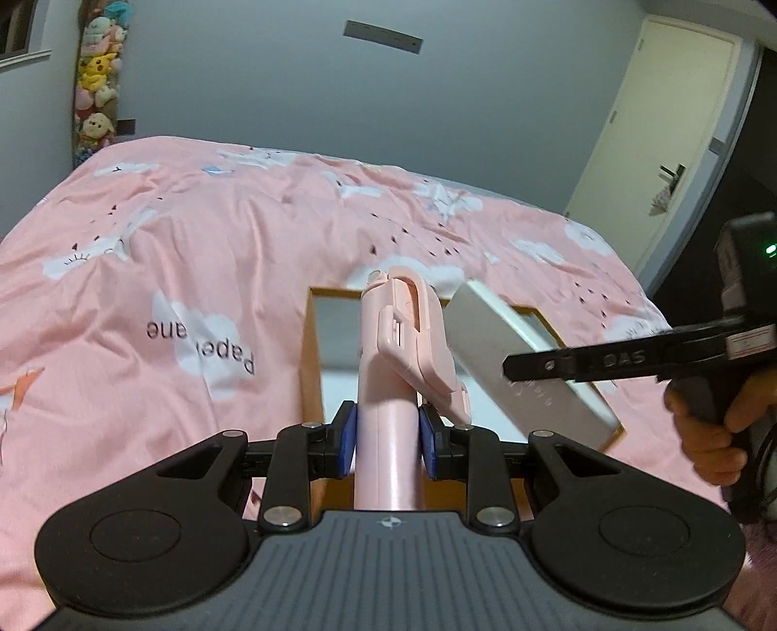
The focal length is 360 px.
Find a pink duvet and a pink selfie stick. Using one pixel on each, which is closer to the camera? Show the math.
Pink duvet: pixel (155, 286), depth ≈ 33.8 cm
Pink selfie stick: pixel (406, 360), depth ≈ 12.6 cm
Comparison: 12.6 < 33.8
Answer: pink selfie stick
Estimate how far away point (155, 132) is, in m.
1.503
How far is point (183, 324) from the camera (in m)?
0.357
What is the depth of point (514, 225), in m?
0.990
